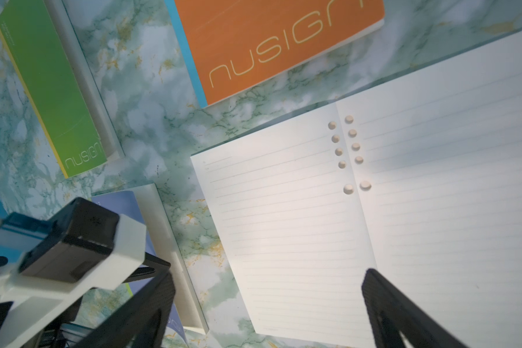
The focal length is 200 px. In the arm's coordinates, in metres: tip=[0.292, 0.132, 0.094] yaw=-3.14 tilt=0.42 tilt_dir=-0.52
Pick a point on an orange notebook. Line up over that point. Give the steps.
Orange notebook: at (245, 38)
Spot straight below the gripper: (295, 207)
Gap right in the image ≈ -0.045 m
Gap up in the image ≈ 0.125 m
Image right, in the arm's axes = (cos(yaw), sin(yaw)) = (cos(-3.14), sin(-3.14)) = (-1.000, -0.002)
Image up, in the arm's axes = (-sin(yaw), cos(yaw)) = (0.002, -1.000)
Move = gap right × image right + gap up × image up = -0.045 × (-1.000, -0.002) + 0.125 × (0.002, -1.000) = (0.045, -0.125) m
Target = tip + move = (0.292, 0.132) + (0.045, -0.125) = (0.337, 0.007) m
Distance to move = √(0.045² + (-0.125)²) = 0.133 m
Lined up to begin with (within 0.02 m)? 0.133 ≥ 0.02, so no
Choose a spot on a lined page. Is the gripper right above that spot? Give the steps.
Lined page: at (290, 224)
Spot straight below the gripper: (295, 207)
Gap right in the image ≈ -0.004 m
Gap up in the image ≈ -0.016 m
Image right, in the arm's axes = (cos(yaw), sin(yaw)) = (cos(-3.14), sin(-3.14)) = (-1.000, -0.002)
Image up, in the arm's axes = (-sin(yaw), cos(yaw)) = (0.002, -1.000)
Move = gap right × image right + gap up × image up = -0.004 × (-1.000, -0.002) + (-0.016) × (0.002, -1.000) = (0.004, 0.016) m
Target = tip + move = (0.292, 0.132) + (0.004, 0.016) = (0.296, 0.148) m
Distance to move = √(0.004² + 0.016²) = 0.016 m
Lined up (within 0.02 m)? 0.016 < 0.02, so yes
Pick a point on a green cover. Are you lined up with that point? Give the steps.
Green cover: at (57, 78)
Spot straight below the gripper: (295, 207)
Gap right in the image ≈ -0.296 m
Gap up in the image ≈ 0.109 m
Image right, in the arm's axes = (cos(yaw), sin(yaw)) = (cos(-3.14), sin(-3.14)) = (-1.000, -0.002)
Image up, in the arm's axes = (-sin(yaw), cos(yaw)) = (0.002, -1.000)
Move = gap right × image right + gap up × image up = -0.296 × (-1.000, -0.002) + 0.109 × (0.002, -1.000) = (0.296, -0.108) m
Target = tip + move = (0.292, 0.132) + (0.296, -0.108) = (0.588, 0.024) m
Distance to move = √(0.296² + (-0.108)²) = 0.315 m
Lined up (within 0.02 m)? 0.315 ≥ 0.02, so no
